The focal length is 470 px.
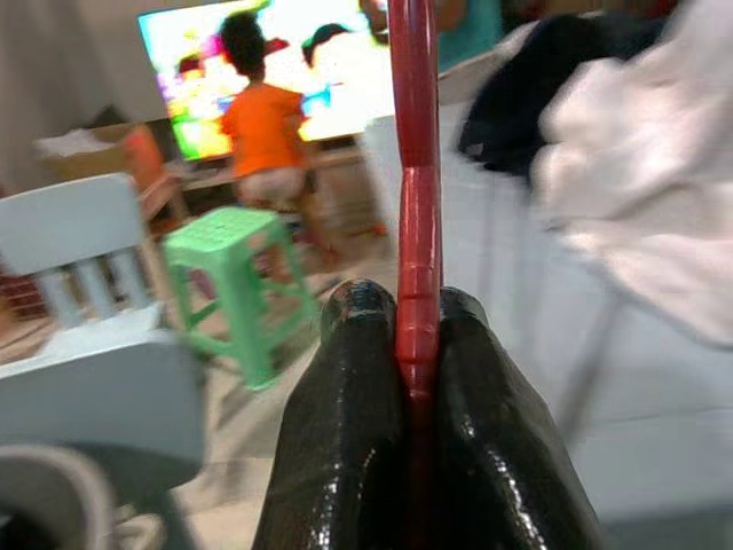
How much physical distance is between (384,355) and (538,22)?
42.5 cm

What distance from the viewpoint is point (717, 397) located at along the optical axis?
0.184m

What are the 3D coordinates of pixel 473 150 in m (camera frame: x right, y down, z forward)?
(0.112, -0.133, 0.488)

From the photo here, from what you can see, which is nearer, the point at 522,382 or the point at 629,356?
the point at 522,382

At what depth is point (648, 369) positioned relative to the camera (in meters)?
0.200

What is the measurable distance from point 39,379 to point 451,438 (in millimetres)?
515

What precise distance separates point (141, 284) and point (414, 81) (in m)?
1.285

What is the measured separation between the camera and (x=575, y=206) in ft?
0.948

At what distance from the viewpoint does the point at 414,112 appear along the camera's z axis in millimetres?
81

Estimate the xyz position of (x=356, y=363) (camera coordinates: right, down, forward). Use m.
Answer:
(-0.002, 0.013, 0.066)

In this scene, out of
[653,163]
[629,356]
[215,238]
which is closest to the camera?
[629,356]

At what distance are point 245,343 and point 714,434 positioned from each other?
116.6cm

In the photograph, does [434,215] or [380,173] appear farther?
[380,173]

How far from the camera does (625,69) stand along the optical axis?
0.867ft

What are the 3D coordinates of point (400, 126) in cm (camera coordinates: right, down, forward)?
(0.6, -2.7, 8.3)

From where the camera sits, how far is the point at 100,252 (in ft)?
3.776

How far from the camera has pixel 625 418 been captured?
17.9cm

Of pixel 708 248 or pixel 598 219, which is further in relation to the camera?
pixel 598 219

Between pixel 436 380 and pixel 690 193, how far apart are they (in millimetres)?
250

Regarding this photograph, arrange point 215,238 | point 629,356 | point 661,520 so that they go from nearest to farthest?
point 661,520, point 629,356, point 215,238

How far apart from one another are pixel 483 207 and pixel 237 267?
2.978 feet

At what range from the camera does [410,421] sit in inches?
2.59

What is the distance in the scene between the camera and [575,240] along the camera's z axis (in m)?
0.302
